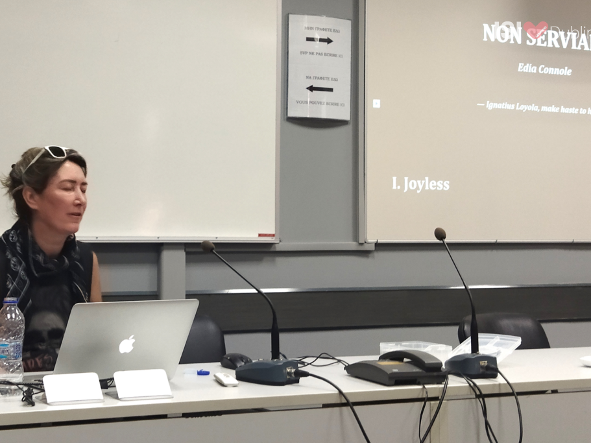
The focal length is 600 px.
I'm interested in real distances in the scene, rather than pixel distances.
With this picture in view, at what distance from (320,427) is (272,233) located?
160 centimetres

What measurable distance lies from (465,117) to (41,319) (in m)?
2.33

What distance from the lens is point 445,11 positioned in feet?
10.5

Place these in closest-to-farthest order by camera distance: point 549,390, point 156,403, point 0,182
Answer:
point 156,403
point 549,390
point 0,182

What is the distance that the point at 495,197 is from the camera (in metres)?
3.24

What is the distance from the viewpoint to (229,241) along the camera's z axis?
111 inches

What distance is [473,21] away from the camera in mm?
3227

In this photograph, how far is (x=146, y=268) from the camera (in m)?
2.77

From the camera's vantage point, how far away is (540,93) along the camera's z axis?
333 cm

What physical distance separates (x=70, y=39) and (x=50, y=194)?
3.13 feet

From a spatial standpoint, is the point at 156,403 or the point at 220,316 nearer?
the point at 156,403

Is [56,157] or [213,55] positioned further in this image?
[213,55]

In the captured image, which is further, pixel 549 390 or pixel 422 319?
pixel 422 319

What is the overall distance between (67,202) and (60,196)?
0.10 feet

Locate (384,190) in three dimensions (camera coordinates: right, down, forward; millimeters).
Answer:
(458, -160, 3082)

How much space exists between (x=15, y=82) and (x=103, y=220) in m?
0.69

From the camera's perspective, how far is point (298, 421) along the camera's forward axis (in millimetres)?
1363

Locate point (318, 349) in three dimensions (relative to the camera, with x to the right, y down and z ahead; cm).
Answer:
(11, 64, 298)

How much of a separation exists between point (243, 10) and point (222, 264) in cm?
123

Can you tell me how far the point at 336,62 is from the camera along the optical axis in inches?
118

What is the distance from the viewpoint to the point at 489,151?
324 centimetres

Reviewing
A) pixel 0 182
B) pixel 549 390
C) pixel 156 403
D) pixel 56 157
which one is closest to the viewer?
pixel 156 403

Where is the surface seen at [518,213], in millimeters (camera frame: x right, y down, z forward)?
(1220, -43, 3272)
